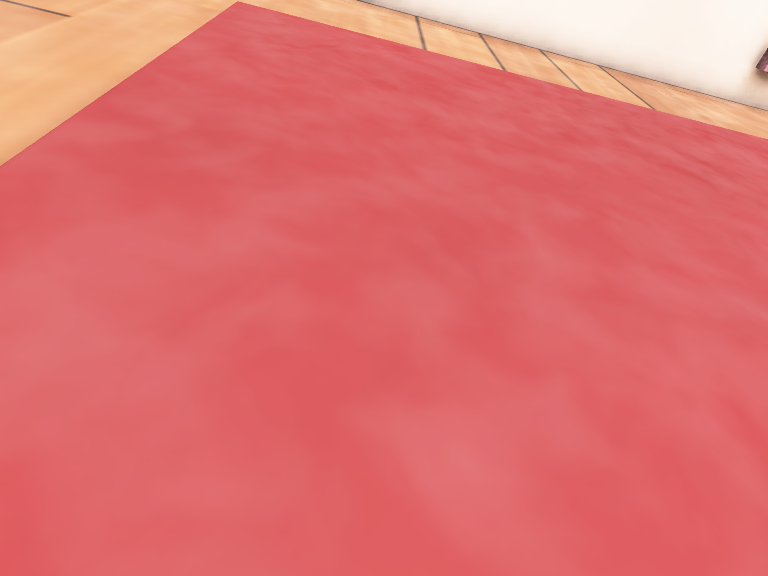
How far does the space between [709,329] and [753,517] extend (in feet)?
0.302

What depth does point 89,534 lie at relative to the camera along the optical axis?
0.319 ft

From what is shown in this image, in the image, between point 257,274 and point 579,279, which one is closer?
point 257,274

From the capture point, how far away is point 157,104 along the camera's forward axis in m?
0.257

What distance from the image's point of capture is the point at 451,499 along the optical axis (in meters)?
0.121

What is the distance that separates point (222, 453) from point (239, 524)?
0.057 feet

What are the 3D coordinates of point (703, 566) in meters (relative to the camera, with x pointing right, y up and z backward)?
(0.077, -0.067, -0.123)

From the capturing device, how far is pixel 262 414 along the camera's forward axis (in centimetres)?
12.7

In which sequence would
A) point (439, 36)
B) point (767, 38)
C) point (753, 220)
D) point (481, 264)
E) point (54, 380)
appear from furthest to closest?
point (767, 38) → point (439, 36) → point (753, 220) → point (481, 264) → point (54, 380)

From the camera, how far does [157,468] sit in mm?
110

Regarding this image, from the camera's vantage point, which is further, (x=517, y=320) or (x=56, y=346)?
(x=517, y=320)

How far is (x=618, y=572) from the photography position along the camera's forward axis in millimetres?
117

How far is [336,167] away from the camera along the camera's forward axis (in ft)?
0.815

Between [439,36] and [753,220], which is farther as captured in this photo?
[439,36]

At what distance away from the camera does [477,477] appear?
0.128 m

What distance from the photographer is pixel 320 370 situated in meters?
0.143

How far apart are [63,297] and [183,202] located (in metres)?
0.063

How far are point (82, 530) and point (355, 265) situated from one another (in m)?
0.115

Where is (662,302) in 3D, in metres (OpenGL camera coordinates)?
(0.120, -0.006, -0.220)

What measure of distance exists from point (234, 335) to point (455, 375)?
0.066 meters

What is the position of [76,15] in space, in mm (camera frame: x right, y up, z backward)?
(-217, 193, -361)

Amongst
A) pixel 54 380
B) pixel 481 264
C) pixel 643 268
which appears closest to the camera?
pixel 54 380

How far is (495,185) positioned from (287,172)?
4.48 inches
